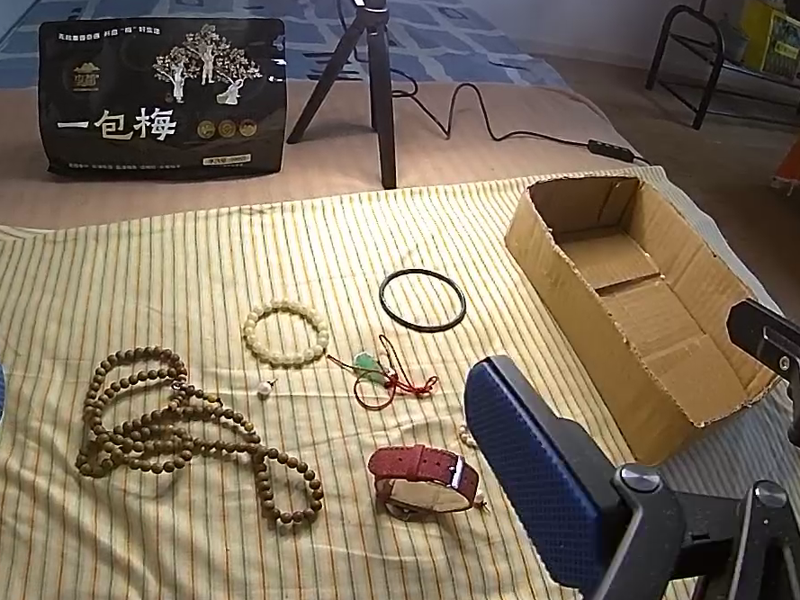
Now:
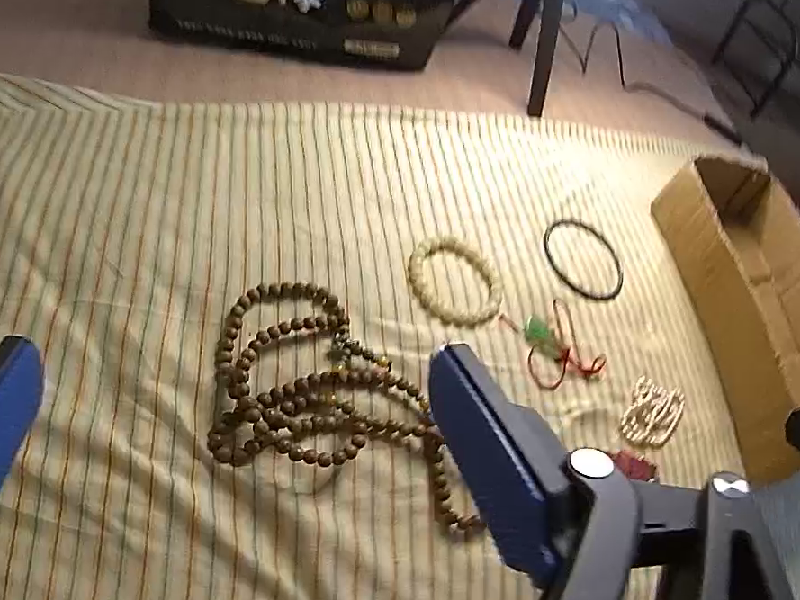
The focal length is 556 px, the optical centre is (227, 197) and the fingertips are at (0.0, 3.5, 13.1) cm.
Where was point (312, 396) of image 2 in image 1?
[154, 427]
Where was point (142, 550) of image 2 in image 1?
[28, 538]
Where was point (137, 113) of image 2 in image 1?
[35, 239]
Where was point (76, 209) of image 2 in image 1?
out of view
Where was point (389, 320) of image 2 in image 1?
[222, 369]
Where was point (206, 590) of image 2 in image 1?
[75, 568]
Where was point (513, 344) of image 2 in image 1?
[339, 377]
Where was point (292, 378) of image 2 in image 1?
[139, 415]
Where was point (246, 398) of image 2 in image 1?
[102, 430]
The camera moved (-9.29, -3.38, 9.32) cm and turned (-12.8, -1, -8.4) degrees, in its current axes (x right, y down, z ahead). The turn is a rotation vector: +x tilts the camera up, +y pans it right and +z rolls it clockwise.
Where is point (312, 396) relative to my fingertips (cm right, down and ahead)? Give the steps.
Match in image 1: (154, 427)
Lens distortion: too large to triangulate
Depth by eye ≈ 24.5 cm
Right of the camera ≈ 3.9 cm
Down from the camera ≈ 9.2 cm
From the fingertips = (right, down, depth) - fingertips = (3.9, 9.2, 24.5) - (0.0, 3.5, 13.1) = (3.9, 5.7, 11.4) cm
Between the fingers? no
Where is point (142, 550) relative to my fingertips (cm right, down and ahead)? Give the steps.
Match in image 1: (28, 538)
Lens distortion: too large to triangulate
Depth by eye ≈ 19.3 cm
Right of the camera ≈ -3.5 cm
Down from the camera ≈ 14.5 cm
From the fingertips = (right, down, depth) - fingertips = (-3.5, 14.5, 19.3) - (0.0, 3.5, 13.1) = (-3.5, 11.0, 6.2) cm
Between the fingers? no
